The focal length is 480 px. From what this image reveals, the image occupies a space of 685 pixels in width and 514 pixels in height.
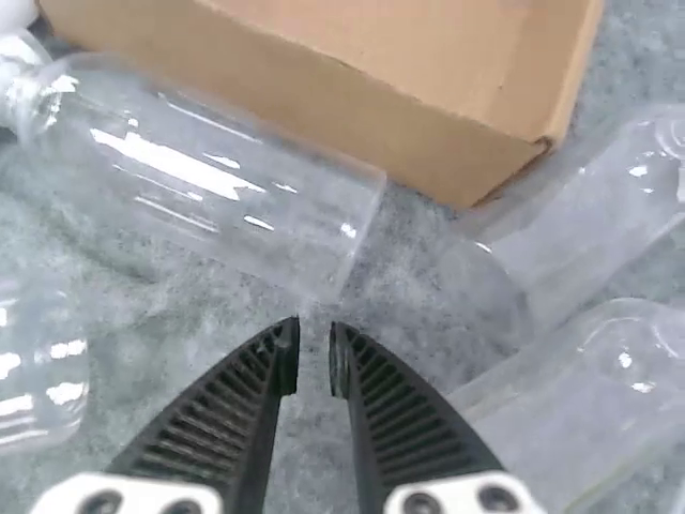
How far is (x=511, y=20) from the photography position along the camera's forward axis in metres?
0.20

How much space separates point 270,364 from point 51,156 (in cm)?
10.5

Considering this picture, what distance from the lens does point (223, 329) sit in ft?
0.49

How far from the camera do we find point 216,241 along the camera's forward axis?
0.513 feet

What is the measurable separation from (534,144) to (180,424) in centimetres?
10.7

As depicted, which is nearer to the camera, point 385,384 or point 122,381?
point 385,384

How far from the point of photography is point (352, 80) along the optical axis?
0.13 metres

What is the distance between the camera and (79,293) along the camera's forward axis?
0.485 feet

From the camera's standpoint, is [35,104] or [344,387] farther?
[35,104]

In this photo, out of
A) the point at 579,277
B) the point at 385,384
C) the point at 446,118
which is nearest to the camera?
the point at 385,384

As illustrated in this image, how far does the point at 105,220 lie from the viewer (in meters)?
0.15

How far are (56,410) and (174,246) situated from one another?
5.8cm

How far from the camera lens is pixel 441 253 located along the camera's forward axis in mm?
163

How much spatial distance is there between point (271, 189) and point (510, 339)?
0.305 ft

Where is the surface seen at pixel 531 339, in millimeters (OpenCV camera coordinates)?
(59, 27, 160)

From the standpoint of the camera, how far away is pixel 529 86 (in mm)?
156

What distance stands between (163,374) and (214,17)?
0.10m

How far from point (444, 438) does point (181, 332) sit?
9.1 centimetres

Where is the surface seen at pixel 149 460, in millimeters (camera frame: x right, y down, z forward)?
(-34, 34, 82)

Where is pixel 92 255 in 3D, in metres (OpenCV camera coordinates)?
(-0.081, -0.001, 0.151)

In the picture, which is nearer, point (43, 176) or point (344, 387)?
point (344, 387)

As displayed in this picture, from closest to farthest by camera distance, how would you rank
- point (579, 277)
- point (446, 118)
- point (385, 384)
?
point (385, 384)
point (446, 118)
point (579, 277)

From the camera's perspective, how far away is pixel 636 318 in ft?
0.55
